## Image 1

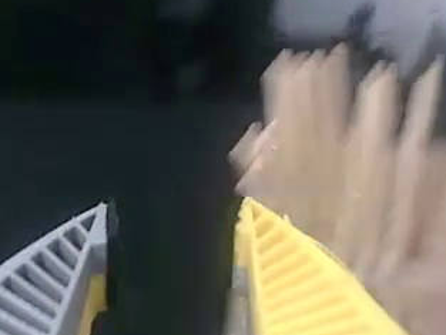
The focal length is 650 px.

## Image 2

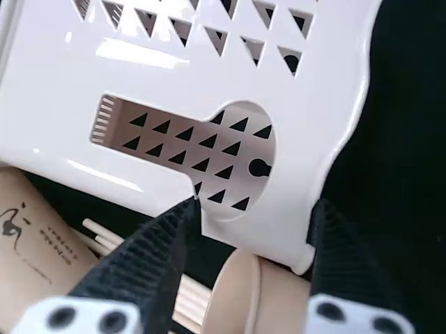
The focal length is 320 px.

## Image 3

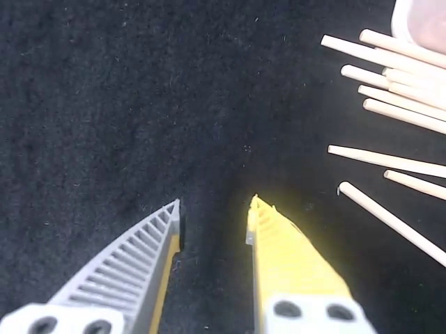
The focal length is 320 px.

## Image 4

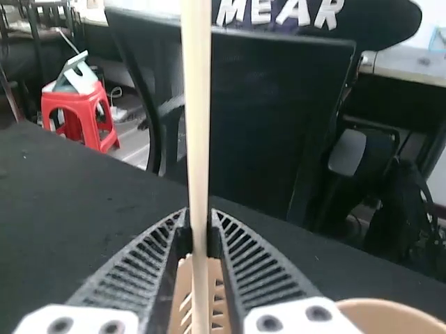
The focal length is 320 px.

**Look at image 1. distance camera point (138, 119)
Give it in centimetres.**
52.2 centimeters

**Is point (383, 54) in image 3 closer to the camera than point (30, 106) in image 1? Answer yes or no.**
yes

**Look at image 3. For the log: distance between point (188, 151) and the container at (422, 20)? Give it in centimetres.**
12.8 centimeters

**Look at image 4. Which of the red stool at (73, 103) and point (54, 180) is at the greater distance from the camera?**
the red stool at (73, 103)

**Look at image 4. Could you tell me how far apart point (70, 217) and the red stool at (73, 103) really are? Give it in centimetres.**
104.2 centimeters

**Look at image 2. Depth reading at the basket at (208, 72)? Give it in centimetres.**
13.9 centimeters

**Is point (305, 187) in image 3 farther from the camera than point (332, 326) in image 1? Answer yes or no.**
yes

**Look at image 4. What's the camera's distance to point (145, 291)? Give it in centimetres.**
8.5 centimeters

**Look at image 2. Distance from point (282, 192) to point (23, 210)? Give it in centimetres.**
13.6 centimeters

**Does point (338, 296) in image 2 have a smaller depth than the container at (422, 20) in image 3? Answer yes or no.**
yes

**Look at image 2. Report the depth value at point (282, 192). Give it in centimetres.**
13.7 centimeters

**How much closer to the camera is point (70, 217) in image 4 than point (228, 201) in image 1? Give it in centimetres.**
7.4 centimeters

